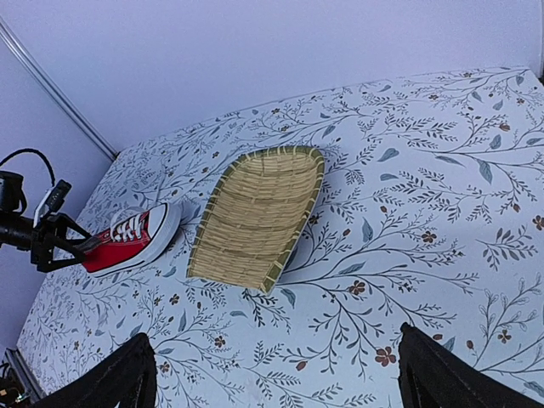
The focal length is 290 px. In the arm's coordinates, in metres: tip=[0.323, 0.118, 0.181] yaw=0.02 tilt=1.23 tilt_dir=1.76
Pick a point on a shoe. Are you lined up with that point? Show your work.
Shoe: pixel (133, 242)
Where the gripper would land if it went straight down: (362, 385)
Error right in the image ≈ -0.310 m
Error up in the image ≈ 0.220 m
Image right, in the arm's axes = (cos(yaw), sin(yaw)) = (cos(0.02), sin(0.02)) = (1.000, 0.020)
Image up, in the arm's axes = (-sin(yaw), cos(yaw)) = (-0.020, 1.000)
Move = error right × image right + error up × image up = -0.310 × (1.000, 0.020) + 0.220 × (-0.020, 1.000) = (-0.314, 0.214) m
Goal = tip + move = (0.323, 0.118) + (-0.314, 0.214) = (0.009, 0.332) m
Distance to move = √((-0.314)² + 0.214²) = 0.380 m
Lined up (within 0.02 m)? 0.380 ≥ 0.02, so no
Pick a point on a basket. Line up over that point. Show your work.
Basket: pixel (263, 197)
Where the gripper would land if it went straight down: (362, 385)
Error right in the image ≈ -0.091 m
Error up in the image ≈ 0.254 m
Image right, in the arm's axes = (cos(yaw), sin(yaw)) = (cos(0.02), sin(0.02)) = (1.000, 0.020)
Image up, in the arm's axes = (-sin(yaw), cos(yaw)) = (-0.020, 1.000)
Move = error right × image right + error up × image up = -0.091 × (1.000, 0.020) + 0.254 × (-0.020, 1.000) = (-0.096, 0.252) m
Goal = tip + move = (0.323, 0.118) + (-0.096, 0.252) = (0.227, 0.370) m
Distance to move = √((-0.096)² + 0.252²) = 0.270 m
Lined up before the move (within 0.02 m)? 0.270 ≥ 0.02, so no
